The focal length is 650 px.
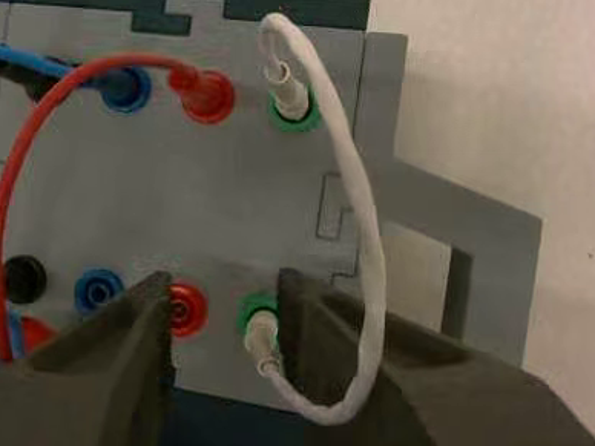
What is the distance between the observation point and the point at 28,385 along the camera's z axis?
0.261ft

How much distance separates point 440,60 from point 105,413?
209 millimetres

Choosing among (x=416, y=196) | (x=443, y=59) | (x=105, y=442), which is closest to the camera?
(x=105, y=442)

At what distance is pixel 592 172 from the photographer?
9.89 inches

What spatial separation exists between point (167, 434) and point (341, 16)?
12.0 centimetres

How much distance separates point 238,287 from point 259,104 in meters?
0.05

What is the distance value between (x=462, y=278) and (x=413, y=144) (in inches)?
3.63

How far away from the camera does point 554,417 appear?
8.0 cm

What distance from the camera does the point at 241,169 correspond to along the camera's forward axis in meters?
0.17

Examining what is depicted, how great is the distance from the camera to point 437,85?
0.828 feet

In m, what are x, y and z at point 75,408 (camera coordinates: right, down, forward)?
(-0.026, 0.022, 0.076)

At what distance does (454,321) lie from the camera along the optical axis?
175 mm

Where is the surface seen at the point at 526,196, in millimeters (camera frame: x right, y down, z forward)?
(81, -10, 253)

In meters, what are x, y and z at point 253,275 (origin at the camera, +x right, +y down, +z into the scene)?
(-0.012, 0.014, 0.173)

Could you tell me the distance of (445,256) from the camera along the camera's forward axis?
25.5 cm

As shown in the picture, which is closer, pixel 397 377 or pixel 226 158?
pixel 397 377

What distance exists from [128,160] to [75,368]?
0.10 meters

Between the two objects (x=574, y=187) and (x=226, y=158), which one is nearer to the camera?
(x=226, y=158)

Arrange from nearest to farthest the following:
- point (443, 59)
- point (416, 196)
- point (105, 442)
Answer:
point (105, 442) → point (416, 196) → point (443, 59)

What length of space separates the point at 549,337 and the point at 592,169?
6.3 cm

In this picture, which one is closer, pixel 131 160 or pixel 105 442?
pixel 105 442

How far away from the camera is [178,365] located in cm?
17.5

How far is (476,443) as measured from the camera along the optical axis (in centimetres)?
7.7
